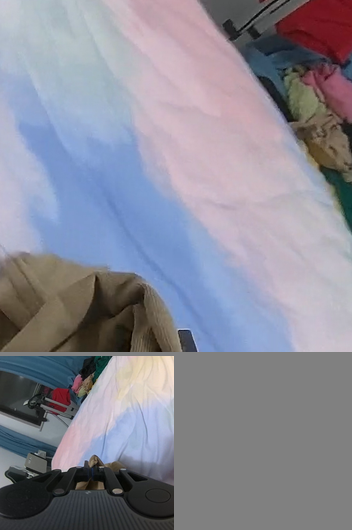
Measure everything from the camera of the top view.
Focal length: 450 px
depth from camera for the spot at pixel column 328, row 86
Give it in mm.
approximately 1299 mm

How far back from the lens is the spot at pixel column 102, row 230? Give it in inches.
approximately 11.0 in

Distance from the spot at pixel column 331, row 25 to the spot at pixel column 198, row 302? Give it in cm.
approximately 108.1 cm

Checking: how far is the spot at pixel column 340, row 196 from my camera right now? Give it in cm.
approximately 121.3 cm

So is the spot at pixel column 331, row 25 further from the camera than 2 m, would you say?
nope

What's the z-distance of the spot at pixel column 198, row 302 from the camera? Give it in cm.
approximately 31.5 cm

